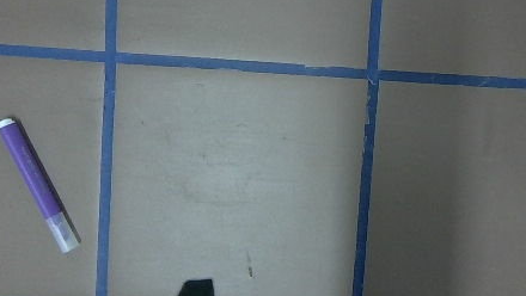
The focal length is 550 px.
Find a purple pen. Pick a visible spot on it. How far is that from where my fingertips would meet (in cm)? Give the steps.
Where the fingertips would meet: at (381, 288), depth ≈ 16.0 cm
Purple pen: at (8, 129), depth ≈ 50.1 cm
Ahead = object depth - fingertip depth = 50.1 - 16.0 = 34.1 cm
Right of the fingertips ≈ -31.0 cm
Down from the fingertips ≈ -2.2 cm
Straight-line distance = √(ahead² + right² + down²) = √(34.1² + (-31.0)² + (-2.2)²) = 46.1 cm
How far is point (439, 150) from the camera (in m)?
0.52
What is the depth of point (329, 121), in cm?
51.4
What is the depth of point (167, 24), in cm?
50.3
